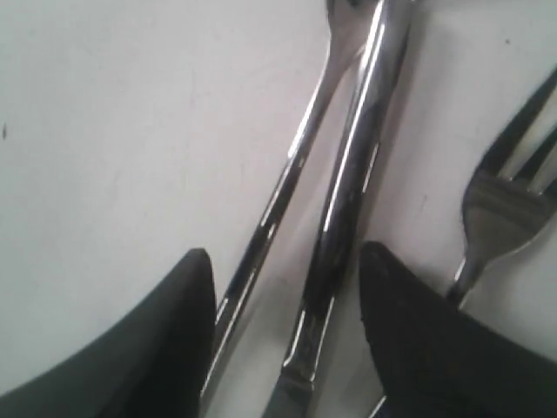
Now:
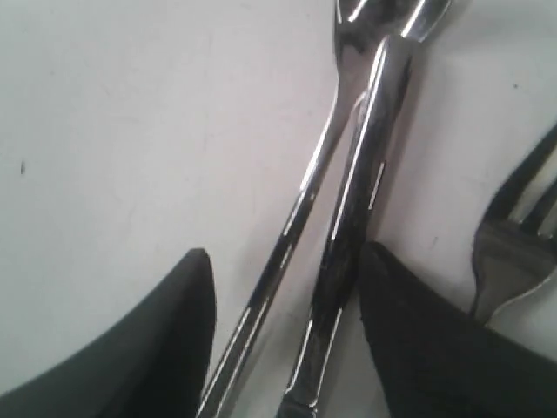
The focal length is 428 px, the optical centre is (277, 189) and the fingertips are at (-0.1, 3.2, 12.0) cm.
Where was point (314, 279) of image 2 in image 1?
[308, 254]
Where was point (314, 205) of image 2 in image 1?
[303, 171]
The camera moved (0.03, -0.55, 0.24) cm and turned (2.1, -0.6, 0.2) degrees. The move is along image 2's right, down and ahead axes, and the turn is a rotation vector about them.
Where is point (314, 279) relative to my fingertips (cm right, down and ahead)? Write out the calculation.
Match in image 1: (308, 254)
Lens distortion: small
Without the rotation = (308, 254) rotated by (-2.1, 0.6, -0.2) degrees = (313, 270)
Parallax in y = 270 - 279 = -9 px, too small to triangulate
Depth by eye: about 13.2 cm
Right of the camera = (x - centre x) * depth / focal length = (314 - 277) * 13.2 / 428 = 1.1 cm
Down from the camera = (y - centre y) * depth / focal length = (279 - 189) * 13.2 / 428 = 2.8 cm
Offset = (right, down, depth) - fingertips = (1.1, 2.8, 13.2) - (-0.1, 3.2, 12.0) = (1.2, -0.4, 1.2) cm
Would the fingertips close on that exact spot? maybe
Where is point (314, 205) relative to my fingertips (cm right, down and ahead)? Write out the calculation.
Match in image 1: (303, 171)
Lens distortion: small
Without the rotation = (303, 171) rotated by (-2.1, 0.6, -0.2) degrees = (307, 187)
Parallax in y = 187 - 205 = -18 px
Pixels from centre = 187 - 189 = -2 px
Depth = (focal length * move down - pixels from centre * move ahead) / parallax = (428 * (-0.55) - (-2) * 0.24) / (-18) = (-235.4 - (-0.48)) / (-18) = -234.92 / (-18) = 13.1 cm
Right of the camera = (x - centre x) * depth / focal length = (314 - 277) * 13.1 / 428 = 1.1 cm
Down from the camera = (y - centre y) * depth / focal length = (205 - 189) * 13.1 / 428 = 0.5 cm
Offset = (right, down, depth) - fingertips = (1.1, 0.5, 13.1) - (-0.1, 3.2, 12.0) = (1.2, -2.7, 1.1) cm
Would the fingertips close on that exact spot? no
